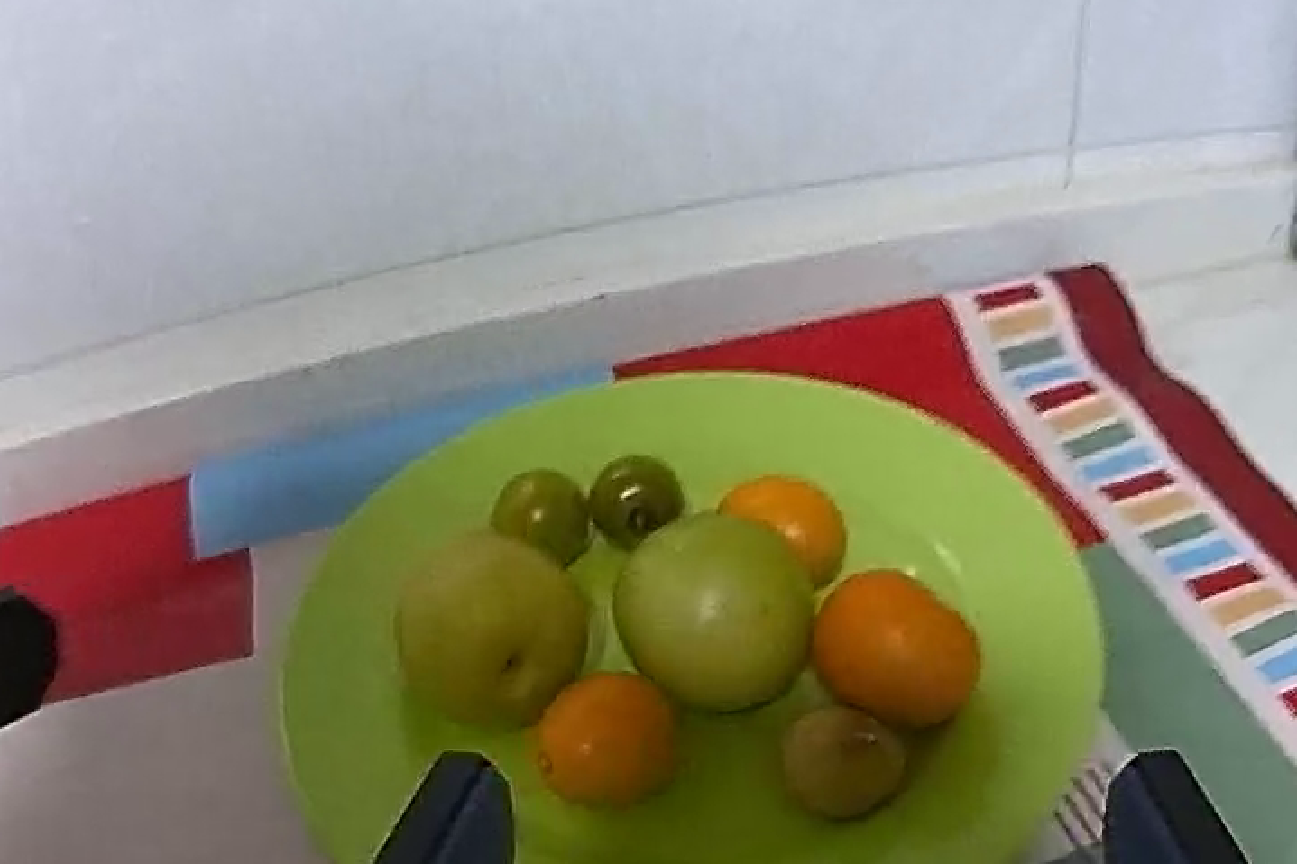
> I'm curious, is the orange seen at column 897, row 646 narrower than 20 millimeters? True or false?
False
> which way must the orange seen at column 897, row 646 travel sideways to end up centred in the photo?
Left
